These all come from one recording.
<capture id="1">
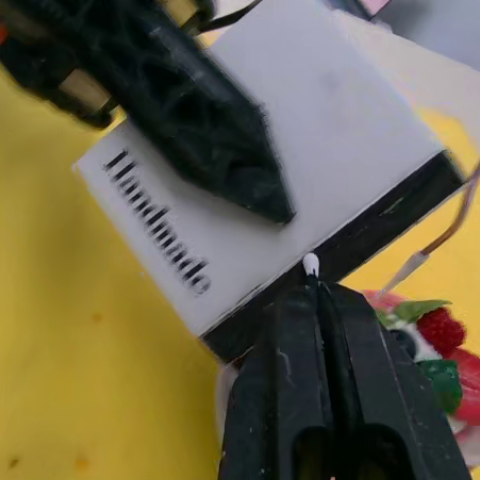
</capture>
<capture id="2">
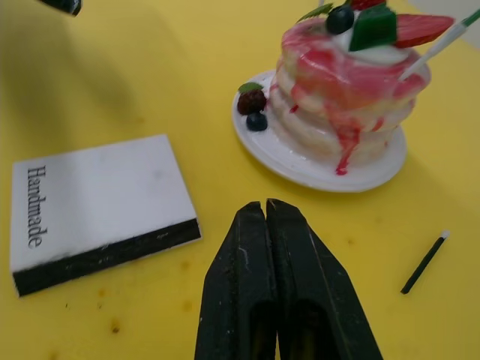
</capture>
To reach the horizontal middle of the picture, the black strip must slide right.
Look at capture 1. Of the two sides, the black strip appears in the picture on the right.
